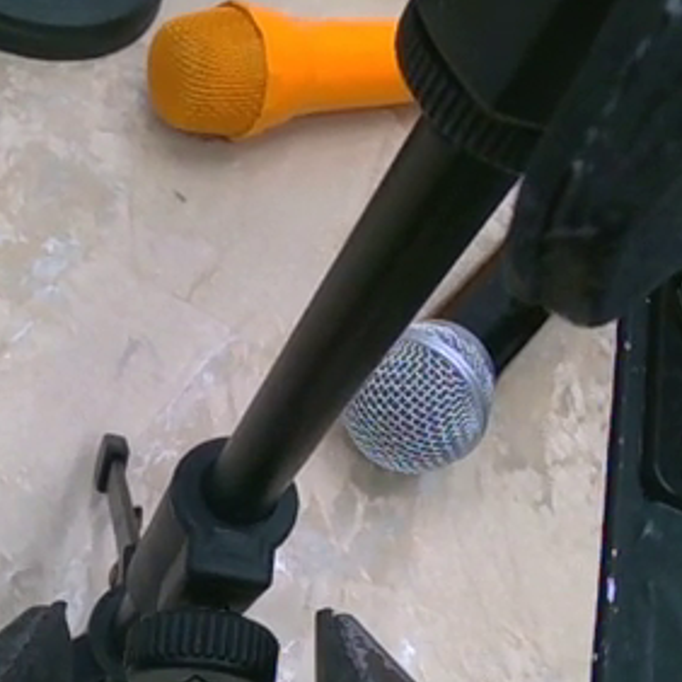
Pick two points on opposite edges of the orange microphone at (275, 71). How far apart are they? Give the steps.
Physical size ≈ 4.0 cm
Edge pixels: (262, 9), (286, 120)
Size in pixels = √((286 − 262)² + (120 − 9)²) = 114 px
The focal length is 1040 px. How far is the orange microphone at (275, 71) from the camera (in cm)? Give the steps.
Distance = focal length × physical size / size in pixels = 1040 × 4.0 / 114 = 36.5 cm
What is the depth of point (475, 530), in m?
0.376
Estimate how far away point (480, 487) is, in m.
0.385
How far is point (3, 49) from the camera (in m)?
0.393
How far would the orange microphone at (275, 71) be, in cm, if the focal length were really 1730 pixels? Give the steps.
Distance = focal length × physical size / size in pixels = 1730 × 4.0 / 114 = 60.7 cm
